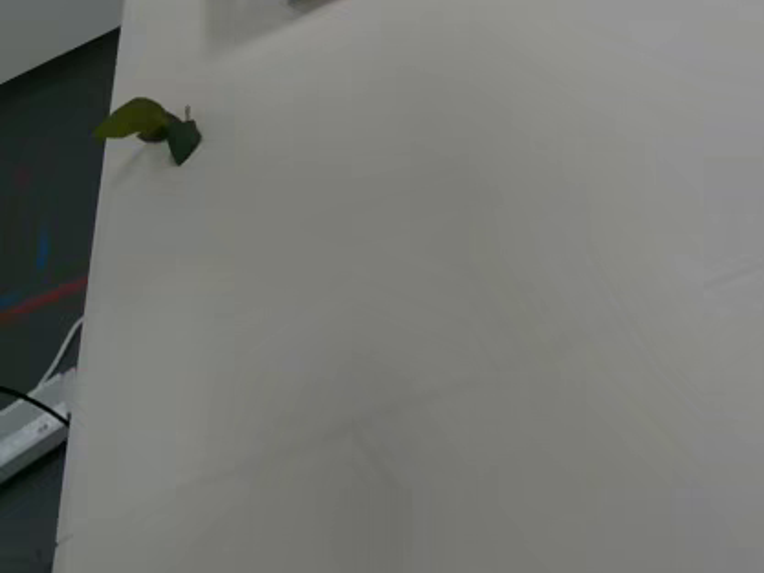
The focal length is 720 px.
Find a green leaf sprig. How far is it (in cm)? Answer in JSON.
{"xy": [141, 118], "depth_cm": 67.1}
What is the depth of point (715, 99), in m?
0.490
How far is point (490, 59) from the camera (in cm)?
59.8
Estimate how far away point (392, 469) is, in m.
0.409
